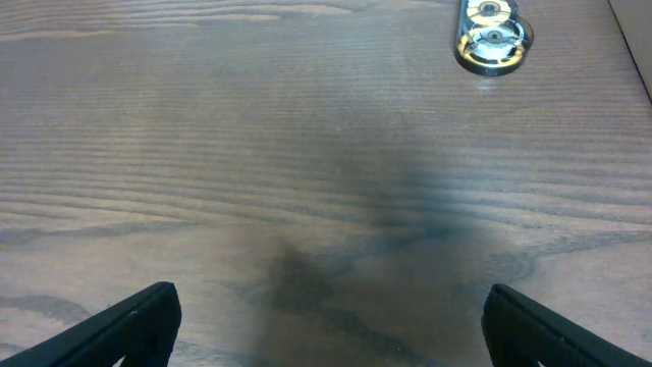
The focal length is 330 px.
[request] Tell me how far into the scene the point at [530, 114] sits, measured from the camera.
[reply] 200 millimetres
[request] Tell me how far into the scene the point at [393, 176] sits, measured from the camera.
[reply] 194 millimetres
[request] Tell me how far into the scene the point at [247, 348] sits, measured from the camera.
[reply] 164 millimetres
[request] Tell me how far into the scene the point at [198, 254] sits, measured from the camera.
[reply] 190 millimetres
[request] Tell me how far into the scene the point at [261, 227] sits, measured from the camera.
[reply] 192 millimetres
[request] Tell me how far into the scene the point at [271, 298] sits, measured from the camera.
[reply] 173 millimetres
[request] Estimate the camera's range to the point at [398, 186].
[reply] 191 millimetres
